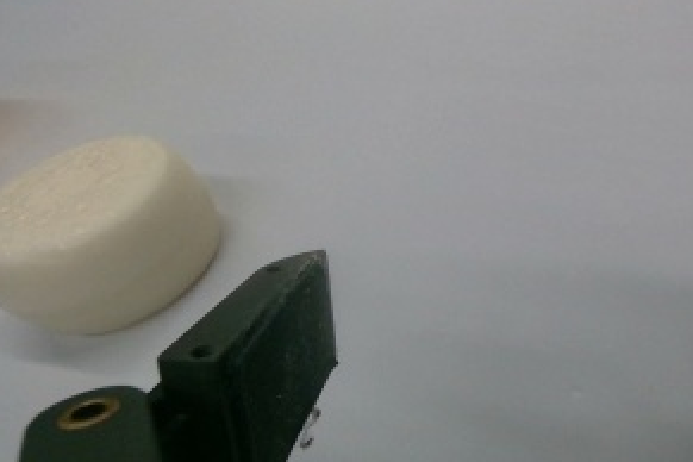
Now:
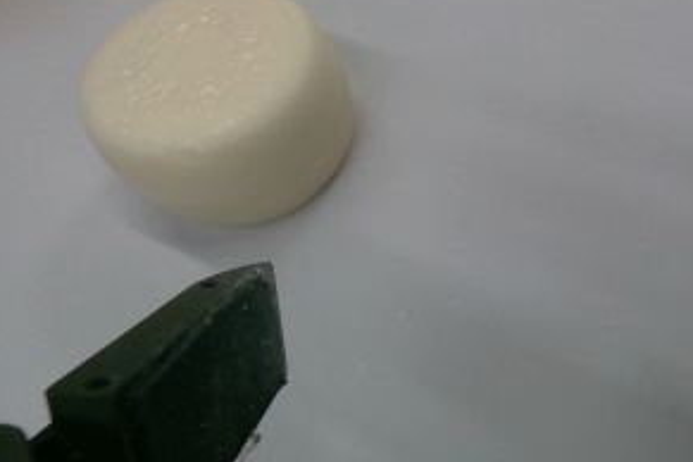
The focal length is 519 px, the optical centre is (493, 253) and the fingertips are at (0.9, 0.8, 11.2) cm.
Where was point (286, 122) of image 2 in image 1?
[143, 220]
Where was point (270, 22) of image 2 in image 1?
[132, 154]
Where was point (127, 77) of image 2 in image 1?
[4, 212]
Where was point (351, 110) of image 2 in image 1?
[215, 217]
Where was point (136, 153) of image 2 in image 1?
[3, 264]
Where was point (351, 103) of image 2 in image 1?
[216, 216]
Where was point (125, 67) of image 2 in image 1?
[2, 207]
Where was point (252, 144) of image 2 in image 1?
[112, 240]
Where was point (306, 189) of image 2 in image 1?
[172, 283]
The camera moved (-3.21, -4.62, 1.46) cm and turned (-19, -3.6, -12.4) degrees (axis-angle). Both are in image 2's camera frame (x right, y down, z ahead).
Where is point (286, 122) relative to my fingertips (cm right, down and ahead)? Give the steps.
Same point in image 1: (143, 220)
Lens distortion: small
Without the rotation = (143, 220) rotated by (19, 3.6, 12.4) degrees = (190, -36)
Parallax in y = -36 - 122 = -158 px
Pixels from centre = -36 - 253 = -289 px
Depth = (focal length * move down - pixels from centre * move ahead) / parallax = (519 * (-4.62) - (-289) * 1.46) / (-158) = (-2397.78 - (-421.94)) / (-158) = -1975.84 / (-158) = 12.5 cm
Right of the camera = (x - centre x) * depth / focal length = (286 - 493) * 12.5 / 519 = -5.0 cm
Down from the camera = (y - centre y) * depth / focal length = (122 - 253) * 12.5 / 519 = -3.2 cm
From the fingertips = (right, down, depth) - fingertips = (-5.0, -3.2, 12.5) - (0.9, 0.8, 11.2) = (-5.9, -4.0, 1.3) cm
Between the fingers? no
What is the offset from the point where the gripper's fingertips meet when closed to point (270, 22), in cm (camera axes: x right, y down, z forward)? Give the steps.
Same point in image 1: (132, 154)
Lens distortion: small
Without the rotation = (132, 154) rotated by (19, 3.6, 12.4) degrees = (179, -120)
Parallax in y = -120 - 22 = -142 px
Pixels from centre = -120 - 253 = -373 px
Depth = (focal length * move down - pixels from centre * move ahead) / parallax = (519 * (-4.62) - (-373) * 1.46) / (-142) = (-2397.78 - (-544.58)) / (-142) = -1853.2 / (-142) = 13.1 cm
Right of the camera = (x - centre x) * depth / focal length = (270 - 493) * 13.1 / 519 = -5.6 cm
Down from the camera = (y - centre y) * depth / focal length = (22 - 253) * 13.1 / 519 = -5.8 cm
From the fingertips = (right, down, depth) - fingertips = (-5.6, -5.8, 13.1) - (0.9, 0.8, 11.2) = (-6.5, -6.6, 1.9) cm
Between the fingers? no
